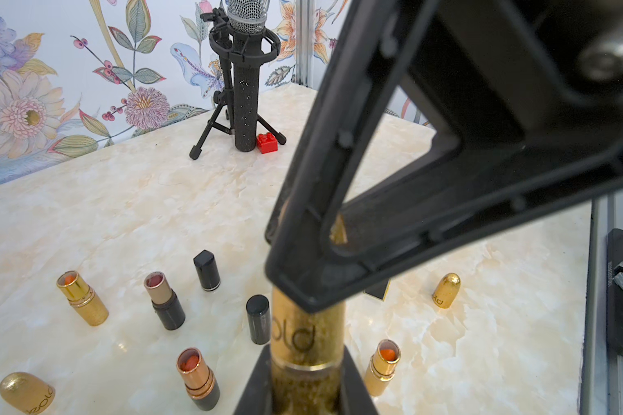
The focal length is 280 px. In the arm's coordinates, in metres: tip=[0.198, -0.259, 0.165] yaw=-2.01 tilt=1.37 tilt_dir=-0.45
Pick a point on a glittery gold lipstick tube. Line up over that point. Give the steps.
Glittery gold lipstick tube: at (85, 300)
Where the gripper would land: below the picture
Offset right in the picture ≈ -0.194 m
Offset up in the picture ≈ 0.101 m
Picture right, in the arm's axes = (cos(yaw), sin(yaw)) = (cos(-2.01), sin(-2.01)) = (-0.425, -0.905)
Picture up, in the arm's axes = (-sin(yaw), cos(yaw)) = (0.905, -0.425)
Move = offset right * picture right + offset up * picture up = -0.194 * (-0.425, -0.905) + 0.101 * (0.905, -0.425) = (0.174, 0.133) m
Target = tip + move = (0.198, -0.259) + (0.174, 0.133) = (0.372, -0.126) m
Length of the move = sqrt(0.174^2 + 0.133^2) = 0.219 m
Lined up before moving (within 0.02 m)? 0.219 >= 0.02, so no
